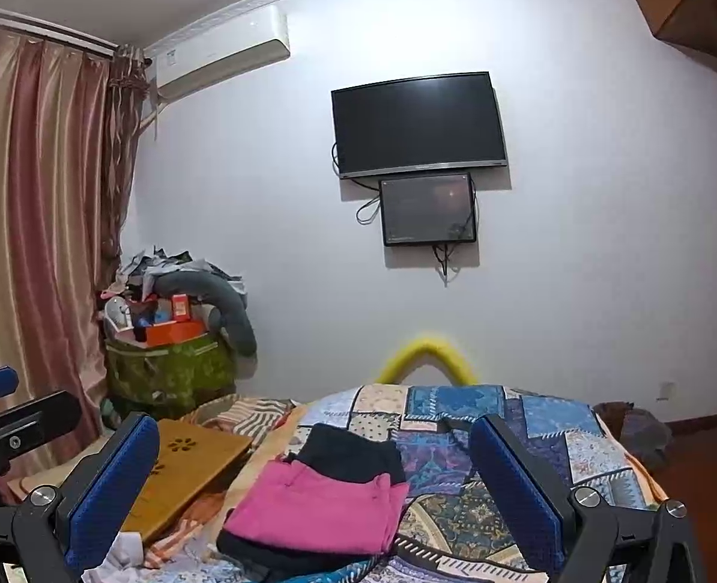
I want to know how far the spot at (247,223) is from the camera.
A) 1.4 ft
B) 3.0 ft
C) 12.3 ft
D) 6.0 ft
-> D) 6.0 ft
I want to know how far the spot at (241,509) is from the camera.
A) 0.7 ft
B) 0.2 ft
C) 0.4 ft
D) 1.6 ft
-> D) 1.6 ft
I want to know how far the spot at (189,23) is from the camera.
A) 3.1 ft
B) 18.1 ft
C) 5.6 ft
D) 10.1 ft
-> C) 5.6 ft
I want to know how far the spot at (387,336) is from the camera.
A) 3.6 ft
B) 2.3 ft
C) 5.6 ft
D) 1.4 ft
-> C) 5.6 ft
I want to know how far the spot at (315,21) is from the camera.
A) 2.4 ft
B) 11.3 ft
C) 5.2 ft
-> C) 5.2 ft
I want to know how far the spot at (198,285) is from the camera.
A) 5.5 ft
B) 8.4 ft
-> A) 5.5 ft
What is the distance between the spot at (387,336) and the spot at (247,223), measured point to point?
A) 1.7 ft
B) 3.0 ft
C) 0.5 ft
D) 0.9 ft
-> B) 3.0 ft
